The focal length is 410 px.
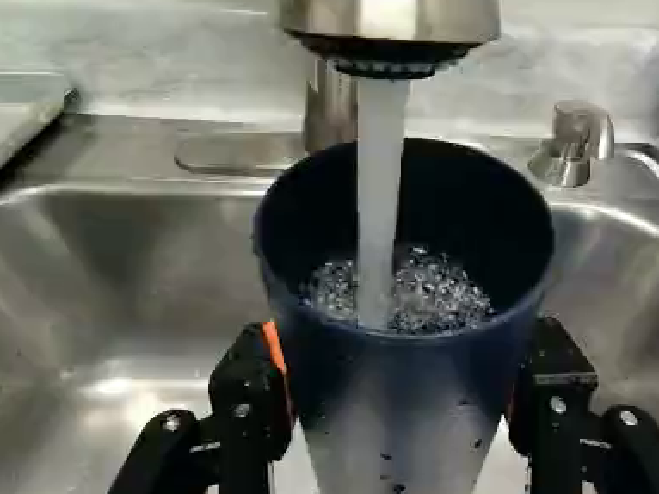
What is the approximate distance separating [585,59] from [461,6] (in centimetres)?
36.1

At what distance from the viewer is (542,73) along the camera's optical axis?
1.165 feet

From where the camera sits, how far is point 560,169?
12.53 inches

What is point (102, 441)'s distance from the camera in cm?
39.6

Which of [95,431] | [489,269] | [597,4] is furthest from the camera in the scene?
[95,431]

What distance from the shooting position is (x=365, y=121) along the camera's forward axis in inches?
3.93

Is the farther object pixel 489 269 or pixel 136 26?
pixel 136 26

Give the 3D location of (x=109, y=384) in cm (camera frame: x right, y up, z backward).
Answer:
(-20.0, -12.6, -42.3)

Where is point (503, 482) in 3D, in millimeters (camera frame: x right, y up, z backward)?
(151, -206, -348)

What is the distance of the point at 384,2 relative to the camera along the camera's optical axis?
3.06 inches

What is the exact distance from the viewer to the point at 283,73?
385mm

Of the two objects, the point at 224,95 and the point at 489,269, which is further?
the point at 224,95

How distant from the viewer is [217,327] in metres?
0.411

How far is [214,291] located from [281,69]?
210 millimetres

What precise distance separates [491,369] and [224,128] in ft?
1.182

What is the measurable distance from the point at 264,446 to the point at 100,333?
13.49 inches

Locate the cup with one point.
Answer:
(401,393)

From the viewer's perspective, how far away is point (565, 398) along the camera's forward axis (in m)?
0.118
